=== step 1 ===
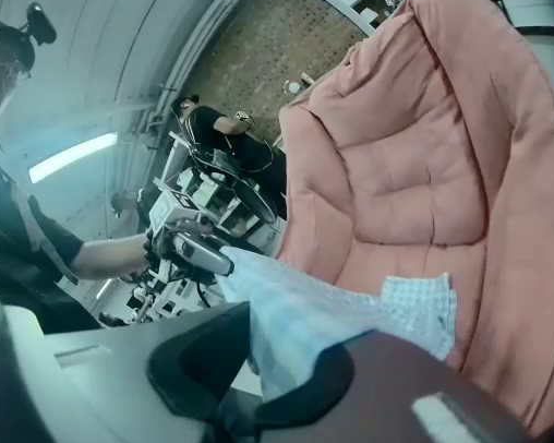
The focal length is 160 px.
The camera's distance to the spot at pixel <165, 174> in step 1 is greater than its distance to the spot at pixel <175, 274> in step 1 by 2.09 meters.
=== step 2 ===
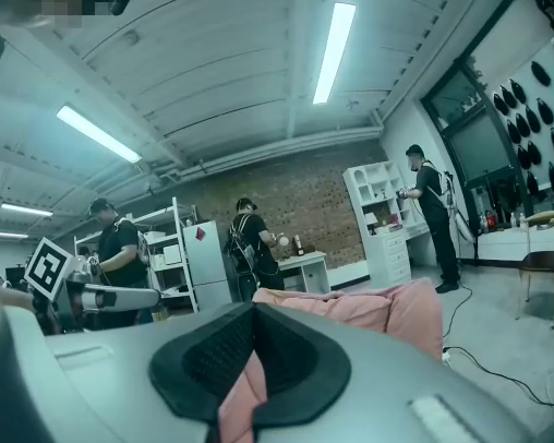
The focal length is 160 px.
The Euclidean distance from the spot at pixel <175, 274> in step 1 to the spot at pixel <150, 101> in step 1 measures 3.17 meters.
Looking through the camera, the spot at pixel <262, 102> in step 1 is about 2.12 meters away.
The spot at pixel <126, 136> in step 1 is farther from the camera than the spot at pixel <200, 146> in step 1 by 0.81 meters.
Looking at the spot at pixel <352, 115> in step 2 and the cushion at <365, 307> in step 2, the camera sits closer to the cushion at <365, 307> in step 2.
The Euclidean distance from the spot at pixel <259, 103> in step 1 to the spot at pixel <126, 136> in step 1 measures 2.23 meters.
